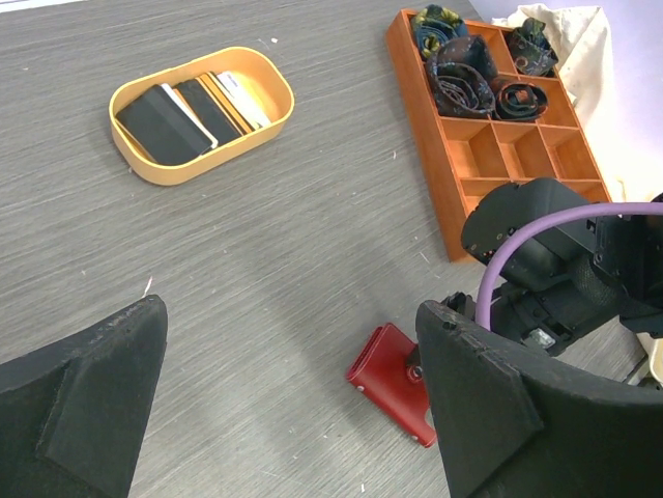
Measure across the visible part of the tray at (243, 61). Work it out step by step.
Physical size: about 11.1 cm
Edge pixels: (180, 66), (223, 162)
Size in the image = sqrt((223 - 180)^2 + (162 - 66)^2) = 105 px
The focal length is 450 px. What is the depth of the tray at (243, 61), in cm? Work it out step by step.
Distance = focal length * physical size / size in the image = 450 * 11.1 / 105 = 47.6 cm
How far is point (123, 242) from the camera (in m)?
0.416
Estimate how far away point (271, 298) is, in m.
0.446
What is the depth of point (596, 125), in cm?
64.2
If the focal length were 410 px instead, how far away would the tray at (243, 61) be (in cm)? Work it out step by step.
Distance = focal length * physical size / size in the image = 410 * 11.1 / 105 = 43.3 cm
